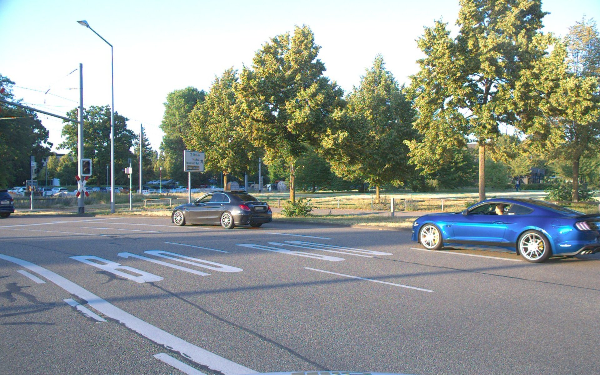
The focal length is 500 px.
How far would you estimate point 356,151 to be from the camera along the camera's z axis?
2578 cm

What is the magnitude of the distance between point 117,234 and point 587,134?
1993 cm

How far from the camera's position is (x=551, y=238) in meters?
10.9

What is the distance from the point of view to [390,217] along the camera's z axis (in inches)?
933

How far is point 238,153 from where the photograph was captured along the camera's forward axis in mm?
37964

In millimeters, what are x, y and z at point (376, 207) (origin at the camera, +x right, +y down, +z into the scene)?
(4267, 1325, 30073)

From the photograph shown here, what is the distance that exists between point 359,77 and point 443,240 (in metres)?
21.2

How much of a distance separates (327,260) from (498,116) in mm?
9776

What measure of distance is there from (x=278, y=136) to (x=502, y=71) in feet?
40.6

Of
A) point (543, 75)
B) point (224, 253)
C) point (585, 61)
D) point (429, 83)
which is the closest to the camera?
point (224, 253)

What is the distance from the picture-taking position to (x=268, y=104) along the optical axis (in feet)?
84.2

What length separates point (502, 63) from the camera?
57.0 feet

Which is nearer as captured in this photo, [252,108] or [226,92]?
[252,108]

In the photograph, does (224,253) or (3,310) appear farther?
(224,253)

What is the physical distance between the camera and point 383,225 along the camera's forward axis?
19.7 metres

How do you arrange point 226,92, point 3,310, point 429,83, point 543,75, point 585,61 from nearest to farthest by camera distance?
1. point 3,310
2. point 543,75
3. point 429,83
4. point 585,61
5. point 226,92

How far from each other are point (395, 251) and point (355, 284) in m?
4.63

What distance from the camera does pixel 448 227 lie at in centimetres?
1282

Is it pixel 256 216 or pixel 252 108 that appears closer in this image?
pixel 256 216

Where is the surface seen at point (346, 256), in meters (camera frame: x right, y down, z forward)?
(0.92, 1.54, 11.29)

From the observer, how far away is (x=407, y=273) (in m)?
9.14

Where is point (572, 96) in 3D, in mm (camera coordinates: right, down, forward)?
(8837, -2778, 16678)

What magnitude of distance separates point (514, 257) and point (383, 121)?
65.1 ft
